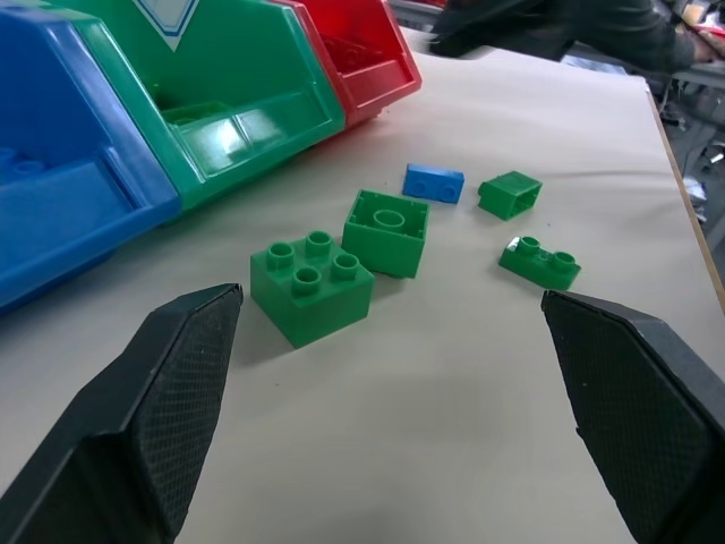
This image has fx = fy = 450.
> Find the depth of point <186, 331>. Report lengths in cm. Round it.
7 centimeters
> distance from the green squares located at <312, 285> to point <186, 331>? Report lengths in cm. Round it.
7 centimeters
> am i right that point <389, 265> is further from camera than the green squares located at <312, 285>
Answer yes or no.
yes
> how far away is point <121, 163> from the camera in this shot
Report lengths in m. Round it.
0.15 meters
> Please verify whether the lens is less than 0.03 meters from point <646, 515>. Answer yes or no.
no
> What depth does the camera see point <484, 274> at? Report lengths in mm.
202 millimeters
